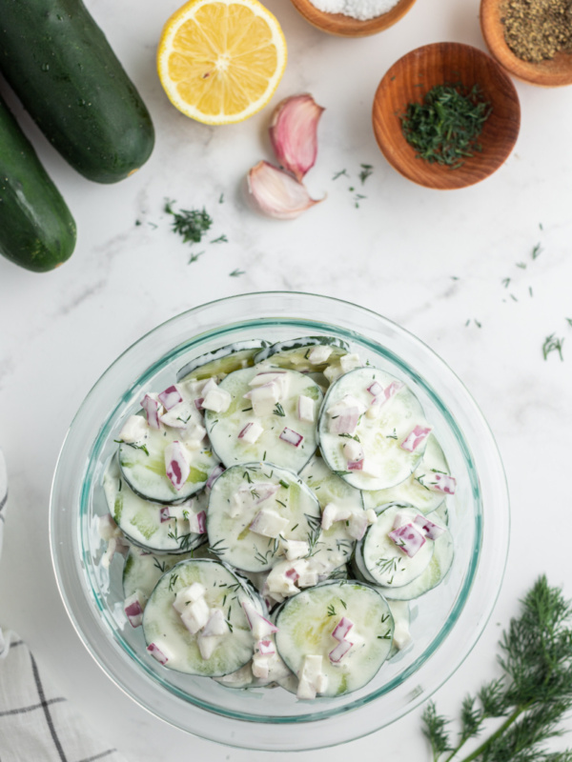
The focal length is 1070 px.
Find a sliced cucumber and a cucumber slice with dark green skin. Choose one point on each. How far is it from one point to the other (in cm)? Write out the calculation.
Sliced cucumber: at (373, 431), depth: about 44.7 cm
Cucumber slice with dark green skin: at (320, 624), depth: about 43.2 cm
Gap in the image plane: about 8.1 cm
Depth gap = 44.7 - 43.2 = 1.5 cm
Distance = sqrt(gap in the image plane^2 + depth gap^2) = sqrt(8.1^2 + 1.5^2) = 8.2 cm
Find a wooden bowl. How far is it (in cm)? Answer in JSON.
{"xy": [415, 90], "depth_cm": 52.2}
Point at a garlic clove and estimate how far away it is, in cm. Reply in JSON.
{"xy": [296, 133], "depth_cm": 51.6}
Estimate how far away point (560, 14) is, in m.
0.517
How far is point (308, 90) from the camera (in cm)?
52.7
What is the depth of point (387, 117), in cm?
51.8
